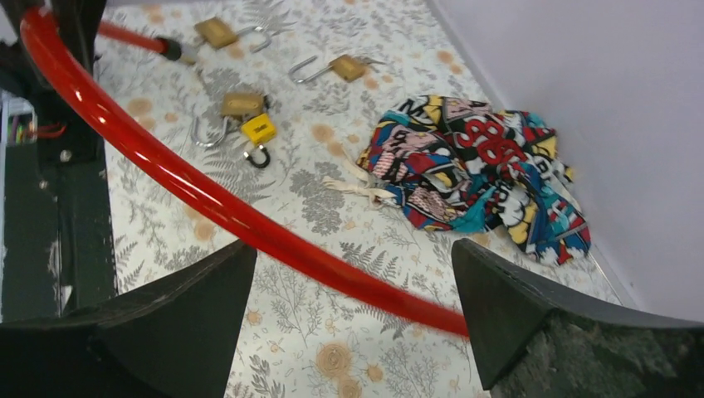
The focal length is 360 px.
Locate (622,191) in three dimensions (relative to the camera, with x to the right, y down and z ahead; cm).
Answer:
(42.9, -1.8, 57.1)

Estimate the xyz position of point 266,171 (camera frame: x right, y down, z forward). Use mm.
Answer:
(-141, -51, 572)

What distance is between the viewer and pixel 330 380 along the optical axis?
45.0cm

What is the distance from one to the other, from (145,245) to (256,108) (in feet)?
0.901

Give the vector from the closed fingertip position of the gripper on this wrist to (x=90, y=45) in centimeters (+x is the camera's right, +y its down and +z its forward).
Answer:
(-15.4, -11.1, 5.9)

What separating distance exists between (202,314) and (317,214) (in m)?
0.455

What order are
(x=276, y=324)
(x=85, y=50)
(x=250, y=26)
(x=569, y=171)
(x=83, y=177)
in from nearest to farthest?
1. (x=85, y=50)
2. (x=276, y=324)
3. (x=83, y=177)
4. (x=569, y=171)
5. (x=250, y=26)

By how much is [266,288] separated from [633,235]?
0.579m

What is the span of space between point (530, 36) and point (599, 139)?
0.231 meters

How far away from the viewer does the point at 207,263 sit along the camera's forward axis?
0.113 metres

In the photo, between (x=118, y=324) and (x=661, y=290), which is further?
(x=661, y=290)

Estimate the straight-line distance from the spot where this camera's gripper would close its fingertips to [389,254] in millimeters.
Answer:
402

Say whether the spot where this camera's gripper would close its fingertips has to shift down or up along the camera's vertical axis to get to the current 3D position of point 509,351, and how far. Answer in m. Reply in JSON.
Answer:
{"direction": "down", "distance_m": 0.022}

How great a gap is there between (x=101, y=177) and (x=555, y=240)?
71.0cm

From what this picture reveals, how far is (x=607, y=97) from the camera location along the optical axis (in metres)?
0.557

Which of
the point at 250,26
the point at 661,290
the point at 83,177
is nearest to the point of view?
the point at 83,177

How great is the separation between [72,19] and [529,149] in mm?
625

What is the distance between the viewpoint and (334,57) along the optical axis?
720 millimetres

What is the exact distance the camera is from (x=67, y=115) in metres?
0.536

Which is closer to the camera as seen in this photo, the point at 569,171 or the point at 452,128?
the point at 452,128

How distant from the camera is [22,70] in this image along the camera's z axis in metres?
0.443

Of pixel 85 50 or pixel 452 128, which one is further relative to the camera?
pixel 452 128

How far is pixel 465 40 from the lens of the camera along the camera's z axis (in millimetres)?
805

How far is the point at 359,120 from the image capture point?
65.5 cm

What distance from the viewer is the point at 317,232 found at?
1.772ft

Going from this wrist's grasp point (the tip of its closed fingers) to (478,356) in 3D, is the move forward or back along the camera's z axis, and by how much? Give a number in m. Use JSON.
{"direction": "back", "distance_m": 0.028}

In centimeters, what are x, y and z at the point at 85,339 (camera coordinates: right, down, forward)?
(-4.4, 2.2, 5.7)
